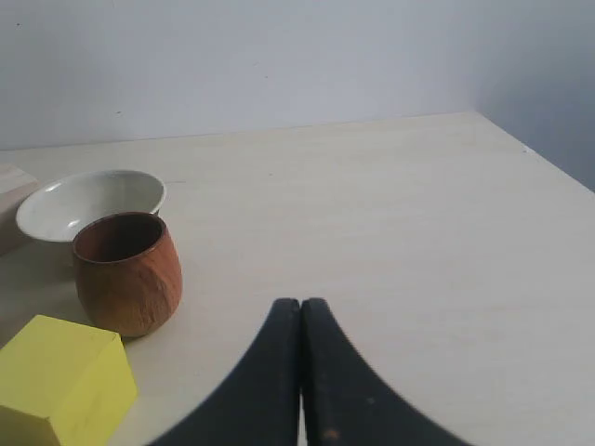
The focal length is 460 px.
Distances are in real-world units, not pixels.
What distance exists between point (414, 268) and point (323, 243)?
0.295ft

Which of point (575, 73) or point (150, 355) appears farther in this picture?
point (575, 73)

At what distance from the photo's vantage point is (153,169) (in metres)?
0.607

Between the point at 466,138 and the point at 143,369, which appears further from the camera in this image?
the point at 466,138

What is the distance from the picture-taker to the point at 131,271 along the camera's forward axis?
12.41 inches

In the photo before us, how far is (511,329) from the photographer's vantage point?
35.0cm

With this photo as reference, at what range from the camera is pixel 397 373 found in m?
0.318

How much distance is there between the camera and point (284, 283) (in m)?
0.401

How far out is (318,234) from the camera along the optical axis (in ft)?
1.521

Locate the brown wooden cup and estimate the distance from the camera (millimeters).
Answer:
[126, 272], 314 millimeters

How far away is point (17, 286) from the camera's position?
0.411 m

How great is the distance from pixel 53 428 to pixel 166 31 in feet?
1.721

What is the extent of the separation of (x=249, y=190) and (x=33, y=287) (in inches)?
9.53

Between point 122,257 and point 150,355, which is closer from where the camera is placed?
point 150,355

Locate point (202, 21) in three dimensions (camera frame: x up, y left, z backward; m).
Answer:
(0.245, 0.126, -0.618)

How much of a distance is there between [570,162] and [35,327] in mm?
803

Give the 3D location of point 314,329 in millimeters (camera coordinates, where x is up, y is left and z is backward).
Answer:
(-27, -4, -98)

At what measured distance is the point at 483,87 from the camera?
2.346 feet
